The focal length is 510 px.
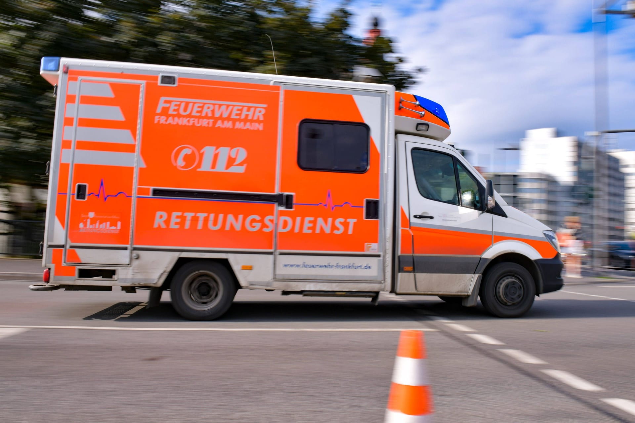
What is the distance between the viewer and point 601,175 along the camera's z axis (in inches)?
703

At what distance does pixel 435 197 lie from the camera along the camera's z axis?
709 centimetres

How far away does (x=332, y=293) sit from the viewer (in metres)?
6.73

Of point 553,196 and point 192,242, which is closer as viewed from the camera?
point 192,242

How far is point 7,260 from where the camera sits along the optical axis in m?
12.8

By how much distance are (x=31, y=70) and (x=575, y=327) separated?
12.7m

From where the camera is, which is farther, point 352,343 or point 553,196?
point 553,196

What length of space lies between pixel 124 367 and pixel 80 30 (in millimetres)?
10851

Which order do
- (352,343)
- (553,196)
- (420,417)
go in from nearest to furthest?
(420,417)
(352,343)
(553,196)

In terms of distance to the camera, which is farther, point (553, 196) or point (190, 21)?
point (553, 196)

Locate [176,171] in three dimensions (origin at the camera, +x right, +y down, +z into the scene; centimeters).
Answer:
(-177, -51, 641)

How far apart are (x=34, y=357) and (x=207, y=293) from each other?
2.28m

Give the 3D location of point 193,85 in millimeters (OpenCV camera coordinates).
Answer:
(-1575, -1600, 6477)

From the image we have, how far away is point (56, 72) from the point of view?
635 cm

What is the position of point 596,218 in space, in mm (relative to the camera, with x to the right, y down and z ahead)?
(9879, 263, 18062)

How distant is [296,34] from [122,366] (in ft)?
37.0

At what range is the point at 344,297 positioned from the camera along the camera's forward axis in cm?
904

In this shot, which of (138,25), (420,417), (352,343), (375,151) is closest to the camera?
(420,417)

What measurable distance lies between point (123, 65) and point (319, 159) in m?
2.73

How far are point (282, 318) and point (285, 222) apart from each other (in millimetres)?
1495

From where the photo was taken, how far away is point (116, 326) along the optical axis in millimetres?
6258

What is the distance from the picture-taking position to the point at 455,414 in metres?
3.59

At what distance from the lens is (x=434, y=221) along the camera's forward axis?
702cm
